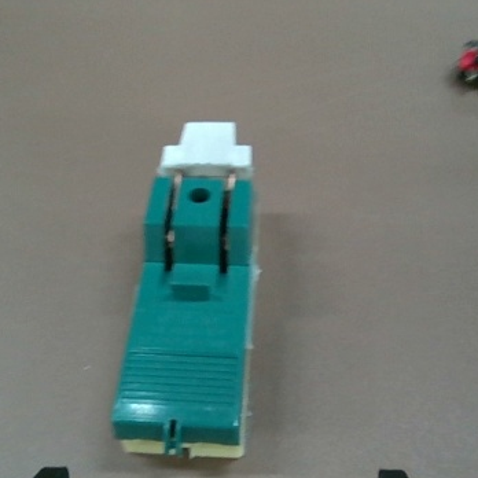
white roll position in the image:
No white roll in this image.
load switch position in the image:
(187,335)
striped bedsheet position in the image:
Striped bedsheet not found.
